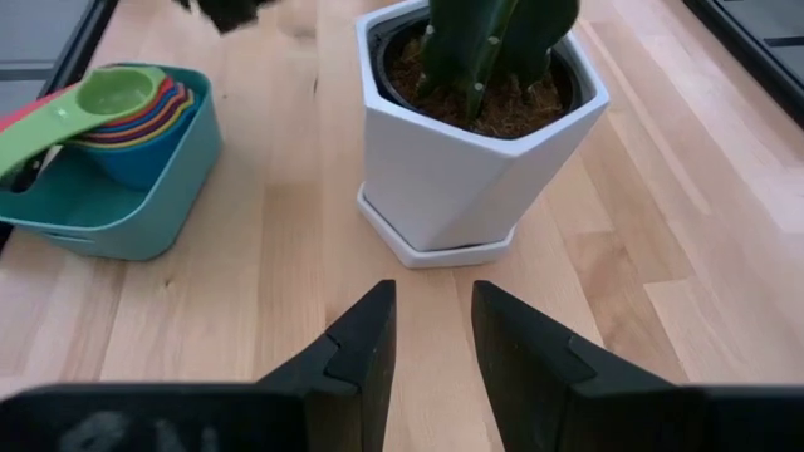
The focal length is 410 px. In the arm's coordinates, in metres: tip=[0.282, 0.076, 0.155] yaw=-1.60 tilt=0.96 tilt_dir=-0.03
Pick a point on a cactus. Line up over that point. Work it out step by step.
Cactus: at (490, 37)
Where the gripper would land: (415, 408)
Gap right in the image ≈ 0.028 m
Gap up in the image ≈ 0.122 m
Image right, in the arm's axes = (cos(yaw), sin(yaw)) = (cos(-1.60), sin(-1.60)) = (-0.029, -1.000)
Image up, in the arm's axes = (-sin(yaw), cos(yaw)) = (1.000, -0.029)
Move = gap right × image right + gap up × image up = 0.028 × (-0.029, -1.000) + 0.122 × (1.000, -0.029) = (0.121, -0.032) m
Goal = tip + move = (0.282, 0.076) + (0.121, -0.032) = (0.403, 0.044) m
Length of the move = √(0.121² + (-0.032)²) = 0.125 m
Lined up already (within 0.02 m)? 0.125 ≥ 0.02, so no
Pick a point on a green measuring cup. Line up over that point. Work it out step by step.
Green measuring cup: at (109, 96)
Where the gripper would land: (415, 408)
Gap right in the image ≈ -0.222 m
Gap up in the image ≈ 0.194 m
Image right, in the arm's axes = (cos(yaw), sin(yaw)) = (cos(-1.60), sin(-1.60)) = (-0.029, -1.000)
Image up, in the arm's axes = (-sin(yaw), cos(yaw)) = (1.000, -0.029)
Move = gap right × image right + gap up × image up = -0.222 × (-0.029, -1.000) + 0.194 × (1.000, -0.029) = (0.200, 0.216) m
Goal = tip + move = (0.282, 0.076) + (0.200, 0.216) = (0.482, 0.292) m
Length of the move = √(0.200² + 0.216²) = 0.294 m
Lined up already (within 0.02 m)? 0.294 ≥ 0.02, so no
